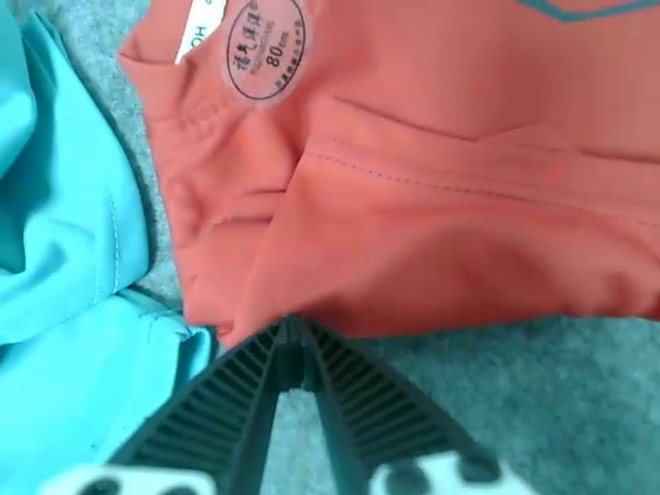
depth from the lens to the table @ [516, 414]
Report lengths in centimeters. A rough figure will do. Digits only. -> 13
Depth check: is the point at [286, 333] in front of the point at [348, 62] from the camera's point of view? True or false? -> True.
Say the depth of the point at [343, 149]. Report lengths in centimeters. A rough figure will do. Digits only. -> 15
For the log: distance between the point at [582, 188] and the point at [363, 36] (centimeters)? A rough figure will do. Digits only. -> 8
